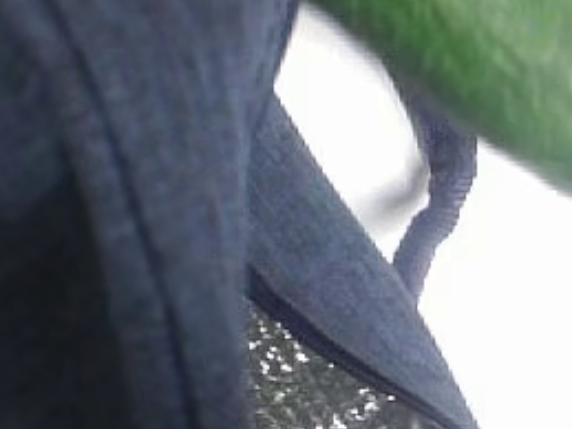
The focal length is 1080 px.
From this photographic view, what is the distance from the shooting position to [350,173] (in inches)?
12.99

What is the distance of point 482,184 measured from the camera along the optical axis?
35.1 centimetres

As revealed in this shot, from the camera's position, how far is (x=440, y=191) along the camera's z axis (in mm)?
326

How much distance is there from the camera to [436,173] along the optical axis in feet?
1.081

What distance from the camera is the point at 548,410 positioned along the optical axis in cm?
36.2

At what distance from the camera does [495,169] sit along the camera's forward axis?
0.354m

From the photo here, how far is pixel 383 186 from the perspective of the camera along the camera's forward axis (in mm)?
335

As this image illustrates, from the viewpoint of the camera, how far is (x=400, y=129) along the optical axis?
0.337 meters
